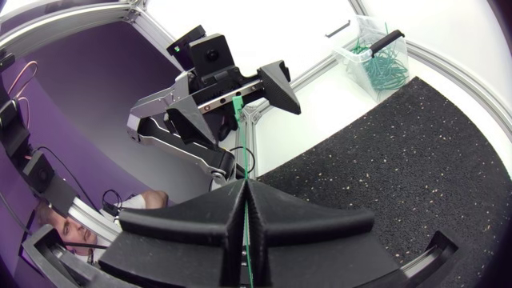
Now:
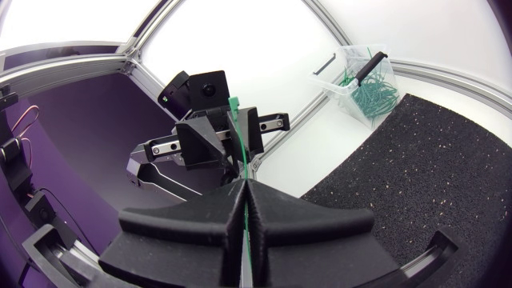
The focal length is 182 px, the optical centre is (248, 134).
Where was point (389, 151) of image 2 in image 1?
[391, 127]
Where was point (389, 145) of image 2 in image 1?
[391, 121]
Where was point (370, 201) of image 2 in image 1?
[366, 171]
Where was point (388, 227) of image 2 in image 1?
[380, 201]
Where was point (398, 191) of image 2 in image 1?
[395, 168]
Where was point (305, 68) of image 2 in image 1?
[316, 29]
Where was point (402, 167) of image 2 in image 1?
[401, 145]
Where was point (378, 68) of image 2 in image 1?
[393, 45]
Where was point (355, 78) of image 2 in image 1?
[369, 48]
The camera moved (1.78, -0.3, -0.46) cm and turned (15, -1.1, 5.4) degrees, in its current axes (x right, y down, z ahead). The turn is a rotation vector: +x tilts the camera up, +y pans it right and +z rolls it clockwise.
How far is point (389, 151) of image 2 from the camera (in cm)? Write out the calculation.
In image 1: (391, 127)
Lens distortion: too large to triangulate
Depth: about 32.5 cm
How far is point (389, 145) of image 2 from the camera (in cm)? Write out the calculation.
In image 1: (391, 121)
Lens distortion: too large to triangulate
Depth: about 33.6 cm
